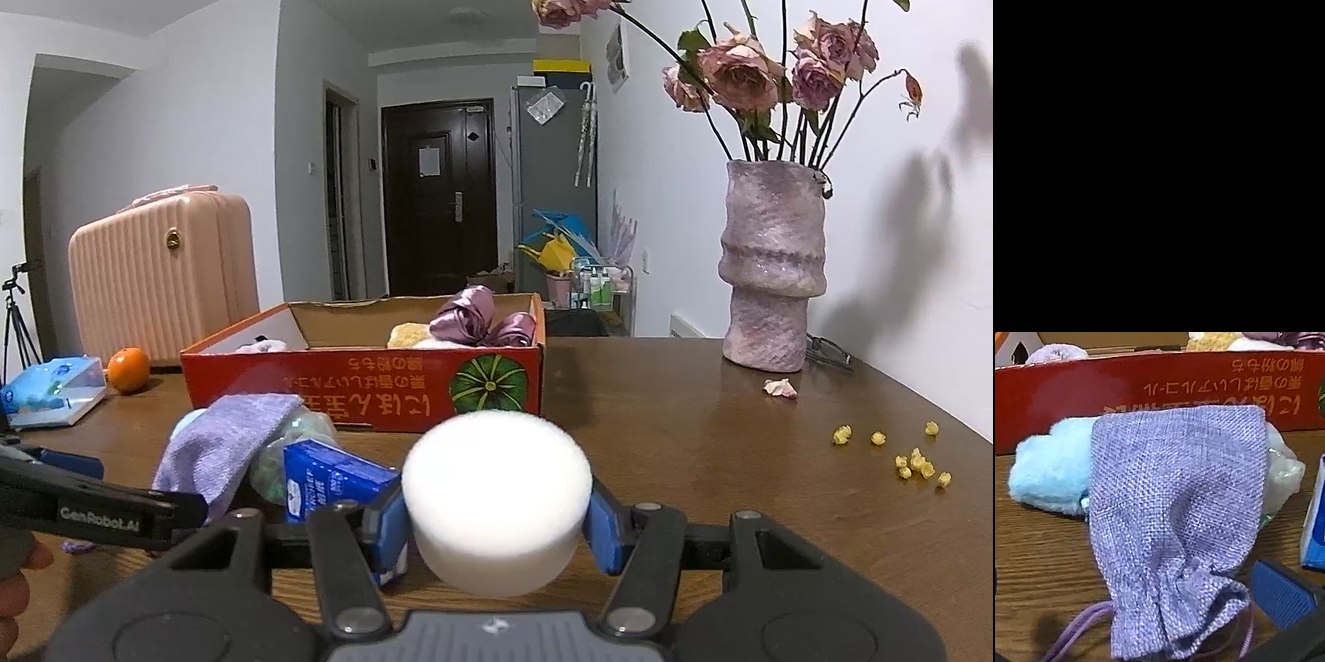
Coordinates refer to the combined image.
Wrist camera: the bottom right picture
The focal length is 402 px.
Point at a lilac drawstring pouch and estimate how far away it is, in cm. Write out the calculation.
Pixel: (1176, 512)
Endpoints: (1089, 535), (1257, 535)
Apparent size = 1257 − 1089 = 168 px
Physical size ≈ 7.4 cm
Depth = focal length × physical size / apparent size = 402 × 7.4 / 168 = 17.7 cm
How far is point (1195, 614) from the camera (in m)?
0.14
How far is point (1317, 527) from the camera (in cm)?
17.6
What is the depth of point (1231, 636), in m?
0.16
